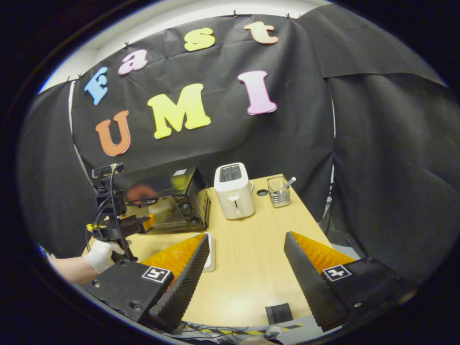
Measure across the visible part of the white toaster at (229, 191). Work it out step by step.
Real size ≈ 12.0 cm
Endpoints: (216, 195), (252, 187)
Size in the image = √((252 - 216)² + (195 - 187)²) = 37 px
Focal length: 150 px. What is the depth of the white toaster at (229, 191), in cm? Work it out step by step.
Distance = focal length × real size / size in the image = 150 × 12.0 / 37 = 48.6 cm
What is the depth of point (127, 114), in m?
0.69
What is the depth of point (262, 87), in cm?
70.6
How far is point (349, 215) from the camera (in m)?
0.78
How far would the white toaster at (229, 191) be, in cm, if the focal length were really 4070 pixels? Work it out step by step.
Distance = focal length × real size / size in the image = 4070 × 12.0 / 37 = 1320.0 cm
